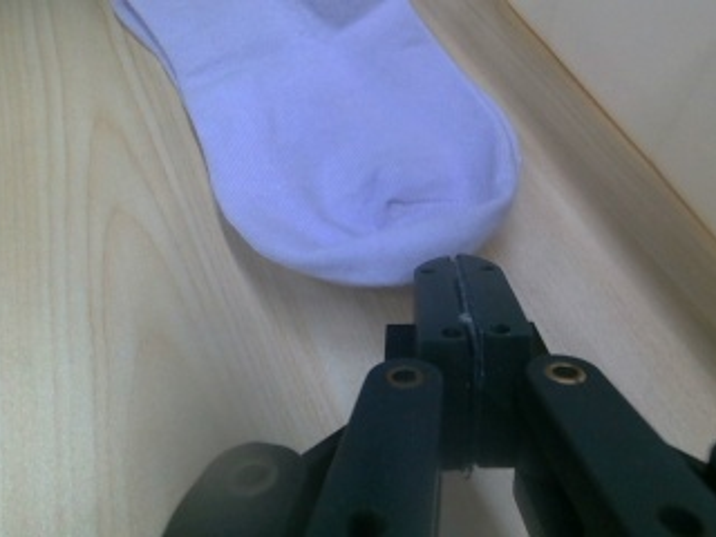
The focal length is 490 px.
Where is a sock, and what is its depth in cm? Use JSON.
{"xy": [361, 146], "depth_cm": 12.9}
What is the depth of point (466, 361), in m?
0.073
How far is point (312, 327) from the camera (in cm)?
12.3
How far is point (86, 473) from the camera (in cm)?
10.7
